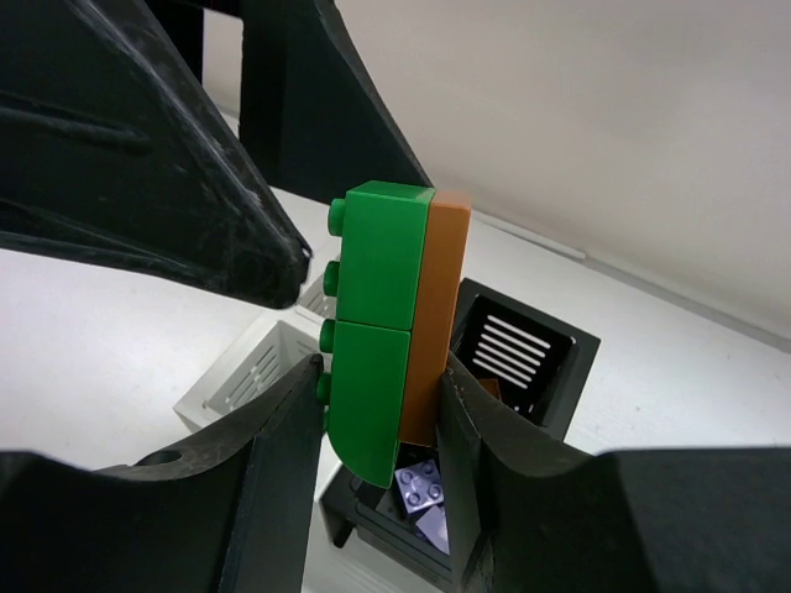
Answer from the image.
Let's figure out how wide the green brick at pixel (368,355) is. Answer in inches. Approx. 0.8in.
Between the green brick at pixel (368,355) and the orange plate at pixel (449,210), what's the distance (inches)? Approx. 1.6in.
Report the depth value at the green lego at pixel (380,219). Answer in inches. Approx. 4.4in.
